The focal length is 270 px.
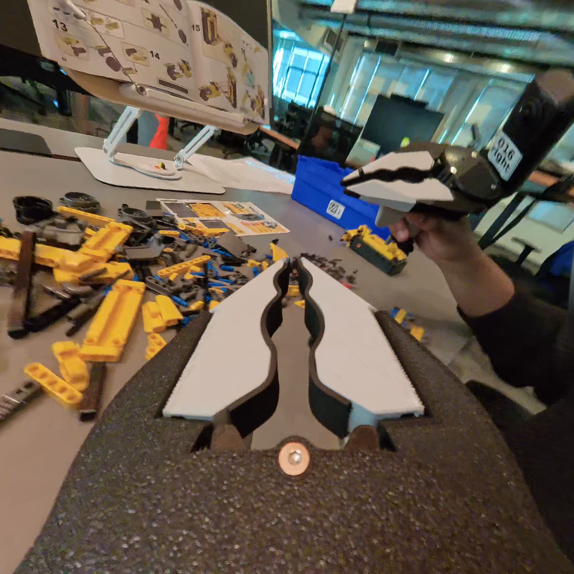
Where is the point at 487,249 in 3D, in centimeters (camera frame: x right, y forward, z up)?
(347.0, 449.1, 64.7)

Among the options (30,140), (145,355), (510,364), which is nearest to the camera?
(145,355)

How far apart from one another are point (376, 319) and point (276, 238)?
369 mm

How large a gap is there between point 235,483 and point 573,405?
1.071 ft

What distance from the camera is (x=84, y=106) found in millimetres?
3187

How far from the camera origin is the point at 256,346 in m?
0.08

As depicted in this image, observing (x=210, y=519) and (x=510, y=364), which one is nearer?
(x=210, y=519)

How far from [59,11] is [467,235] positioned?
497mm

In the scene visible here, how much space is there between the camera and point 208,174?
2.083ft

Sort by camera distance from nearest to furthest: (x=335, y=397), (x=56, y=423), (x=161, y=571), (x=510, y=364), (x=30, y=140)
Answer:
(x=161, y=571)
(x=335, y=397)
(x=56, y=423)
(x=510, y=364)
(x=30, y=140)

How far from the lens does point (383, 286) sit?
45.1 cm

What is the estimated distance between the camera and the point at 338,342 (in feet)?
0.27

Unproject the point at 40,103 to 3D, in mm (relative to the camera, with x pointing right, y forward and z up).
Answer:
(-2556, 2892, 1908)

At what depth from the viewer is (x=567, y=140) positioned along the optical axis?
476.7 centimetres

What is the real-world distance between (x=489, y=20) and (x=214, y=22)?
5462 mm

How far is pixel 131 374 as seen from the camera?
0.19m

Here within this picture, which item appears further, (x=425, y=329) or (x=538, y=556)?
(x=425, y=329)

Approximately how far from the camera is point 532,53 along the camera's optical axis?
12.417 feet

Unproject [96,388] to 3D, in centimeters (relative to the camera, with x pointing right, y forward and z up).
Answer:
(-11.7, 17.0, -6.3)

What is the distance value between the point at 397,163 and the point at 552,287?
2.30 metres

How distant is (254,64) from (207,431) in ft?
2.04

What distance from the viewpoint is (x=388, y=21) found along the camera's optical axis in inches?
191.99
